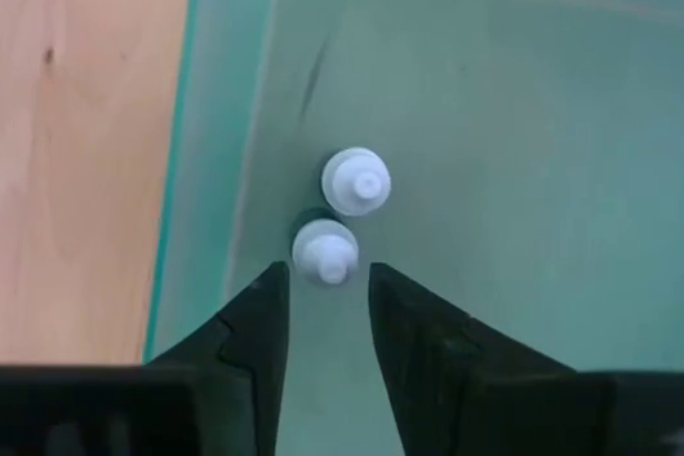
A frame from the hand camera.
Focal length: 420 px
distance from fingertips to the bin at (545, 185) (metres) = 0.09
